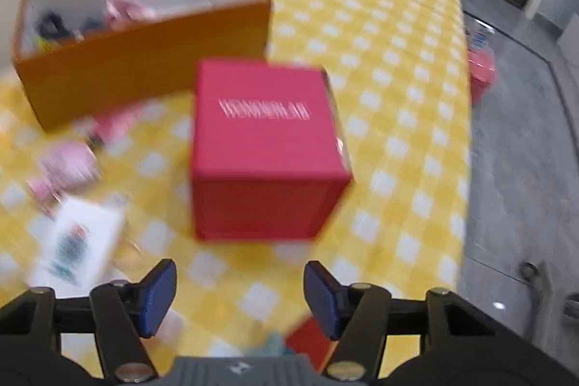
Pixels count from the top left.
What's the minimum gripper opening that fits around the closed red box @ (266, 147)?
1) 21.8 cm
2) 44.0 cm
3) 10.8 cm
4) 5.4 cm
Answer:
3)
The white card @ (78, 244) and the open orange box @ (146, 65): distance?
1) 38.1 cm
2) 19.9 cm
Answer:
2)
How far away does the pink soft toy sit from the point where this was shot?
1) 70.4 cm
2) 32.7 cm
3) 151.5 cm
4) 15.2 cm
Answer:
2)
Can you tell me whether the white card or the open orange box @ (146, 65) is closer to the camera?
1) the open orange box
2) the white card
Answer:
2)
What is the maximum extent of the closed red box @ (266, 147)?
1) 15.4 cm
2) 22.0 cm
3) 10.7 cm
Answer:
1)
